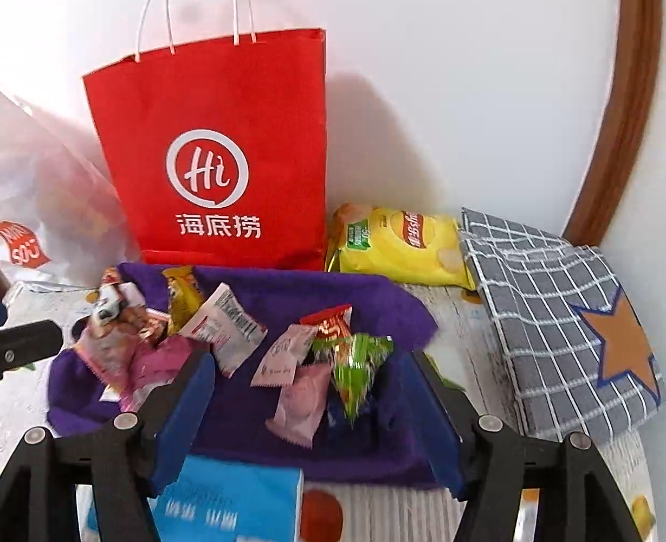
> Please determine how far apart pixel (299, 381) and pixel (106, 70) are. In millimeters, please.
325mm
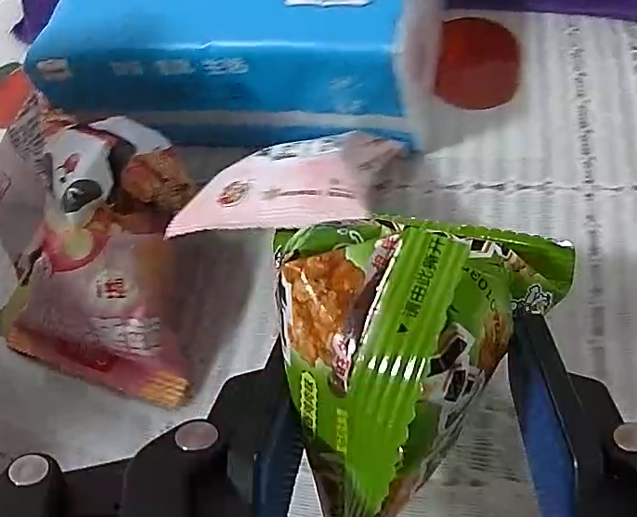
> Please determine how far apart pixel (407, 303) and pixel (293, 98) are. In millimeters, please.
111mm
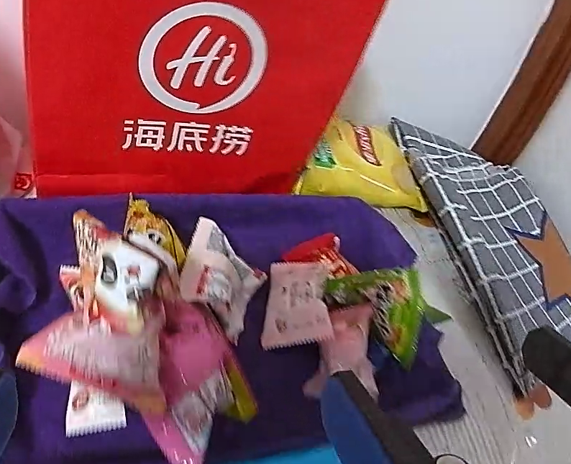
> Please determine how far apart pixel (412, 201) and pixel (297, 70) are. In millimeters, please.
252mm
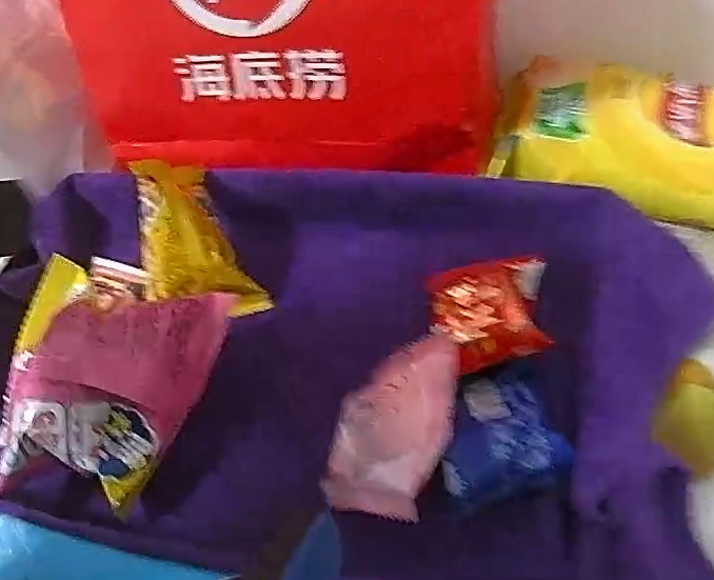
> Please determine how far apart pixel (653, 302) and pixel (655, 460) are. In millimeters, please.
89mm
